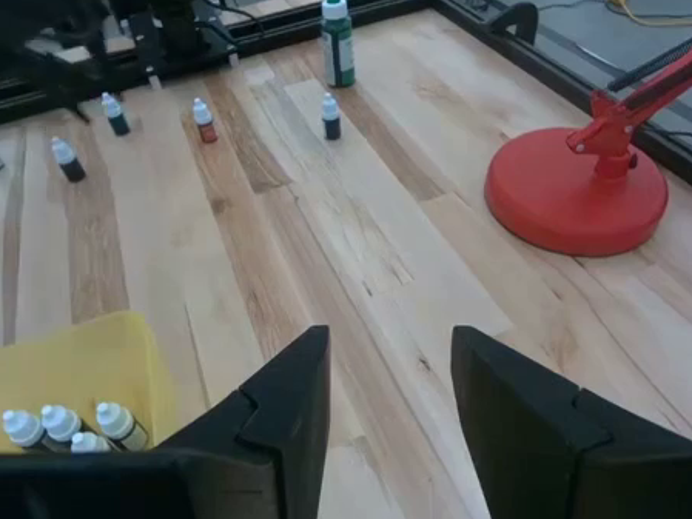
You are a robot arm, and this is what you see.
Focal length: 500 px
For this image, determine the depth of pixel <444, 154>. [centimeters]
50.4
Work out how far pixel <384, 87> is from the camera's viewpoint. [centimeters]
60.6
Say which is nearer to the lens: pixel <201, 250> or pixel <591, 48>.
pixel <201, 250>
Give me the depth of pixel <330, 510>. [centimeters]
28.9
